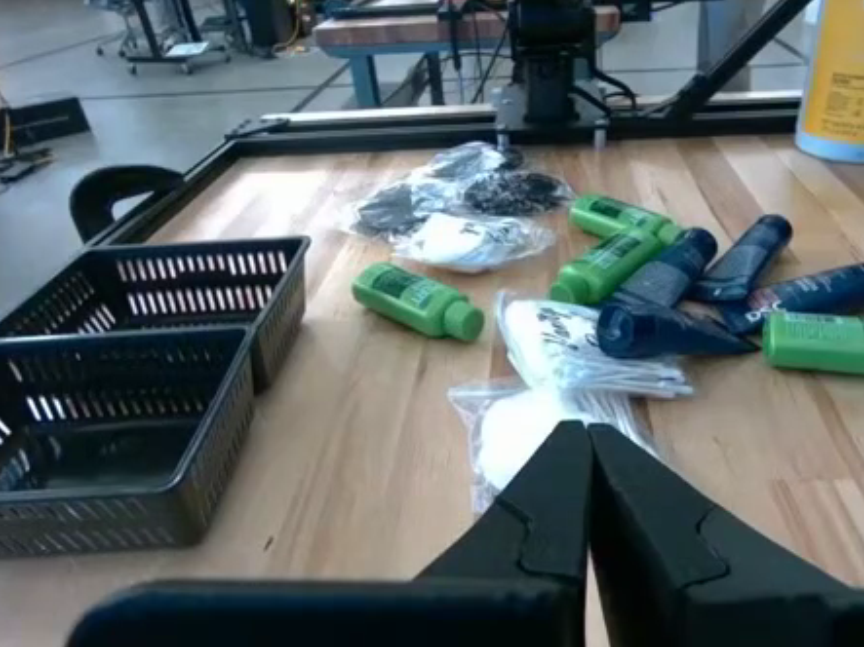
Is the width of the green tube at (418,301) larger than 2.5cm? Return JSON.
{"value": true}
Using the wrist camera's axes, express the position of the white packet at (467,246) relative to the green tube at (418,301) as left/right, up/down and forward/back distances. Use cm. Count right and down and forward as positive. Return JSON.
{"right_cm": 2.5, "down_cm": -4.7, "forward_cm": 7.2}
